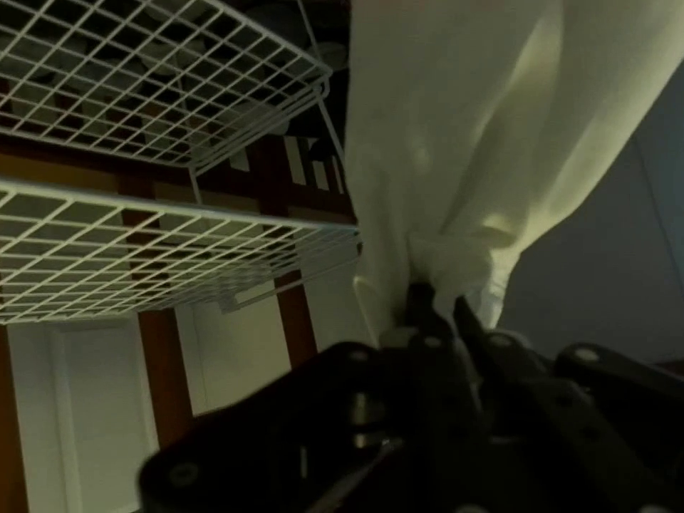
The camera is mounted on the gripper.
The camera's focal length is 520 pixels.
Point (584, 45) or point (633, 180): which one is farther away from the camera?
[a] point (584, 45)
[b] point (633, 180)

b

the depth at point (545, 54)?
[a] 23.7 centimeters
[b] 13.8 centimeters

b

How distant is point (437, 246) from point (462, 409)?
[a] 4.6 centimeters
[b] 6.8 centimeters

b

